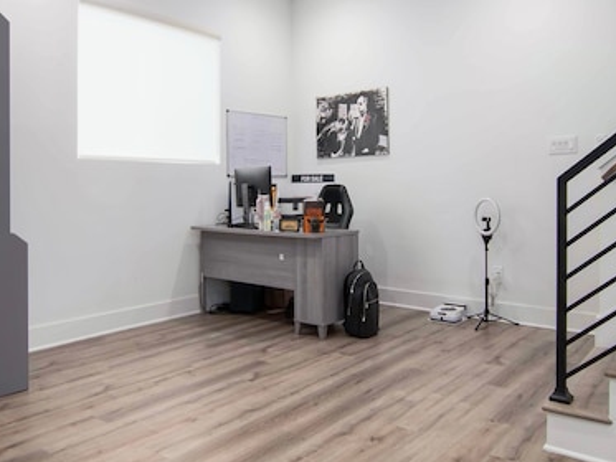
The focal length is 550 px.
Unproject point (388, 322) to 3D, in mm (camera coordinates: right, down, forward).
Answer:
(673, 752, 4610)

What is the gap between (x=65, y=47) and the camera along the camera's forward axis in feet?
13.1

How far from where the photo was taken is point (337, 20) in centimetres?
546

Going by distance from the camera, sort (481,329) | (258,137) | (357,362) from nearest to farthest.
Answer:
1. (357,362)
2. (481,329)
3. (258,137)

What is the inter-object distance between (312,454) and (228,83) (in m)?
3.72

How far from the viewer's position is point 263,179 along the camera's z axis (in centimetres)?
468

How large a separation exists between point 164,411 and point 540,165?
10.8ft

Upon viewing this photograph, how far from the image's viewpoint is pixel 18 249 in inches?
119

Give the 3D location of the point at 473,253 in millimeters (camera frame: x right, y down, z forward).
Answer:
(1417, 185, 4719)

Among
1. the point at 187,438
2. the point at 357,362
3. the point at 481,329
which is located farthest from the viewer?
the point at 481,329

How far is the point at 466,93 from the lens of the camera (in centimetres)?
469

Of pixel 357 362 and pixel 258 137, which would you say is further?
pixel 258 137

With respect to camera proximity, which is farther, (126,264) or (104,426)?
(126,264)

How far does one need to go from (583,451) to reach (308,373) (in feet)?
5.12

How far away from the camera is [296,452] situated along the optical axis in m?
2.36

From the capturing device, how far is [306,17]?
5.69m

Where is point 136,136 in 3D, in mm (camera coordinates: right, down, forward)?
(-1426, -795, 4575)

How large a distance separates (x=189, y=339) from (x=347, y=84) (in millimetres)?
2889

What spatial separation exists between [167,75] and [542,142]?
10.5 feet

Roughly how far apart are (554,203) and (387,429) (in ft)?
8.26

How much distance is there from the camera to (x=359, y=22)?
209 inches

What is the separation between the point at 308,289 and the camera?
4164 mm
